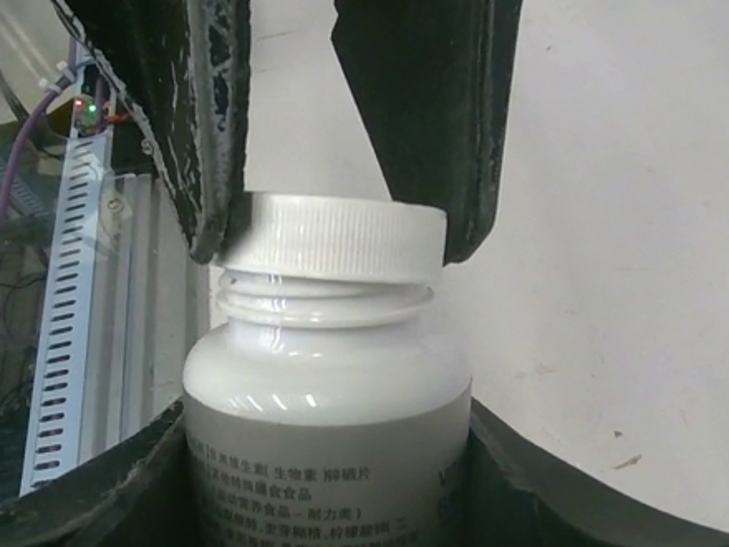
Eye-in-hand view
how wide would u say the ribbed white cap is
Tell me briefly.
Maybe 1.2 centimeters.
How far does the camera sit from the ribbed white cap? Tell me briefly.
Looks like 9.4 centimeters.
how far between the white bottle near [328, 395] and the ribbed white cap near [304, 236]
Answer in a sentence.
They're about 2.4 centimeters apart.
Sanity check: how long is the ribbed white cap really? Answer in a sentence.
I'd put the ribbed white cap at 3.1 centimeters.
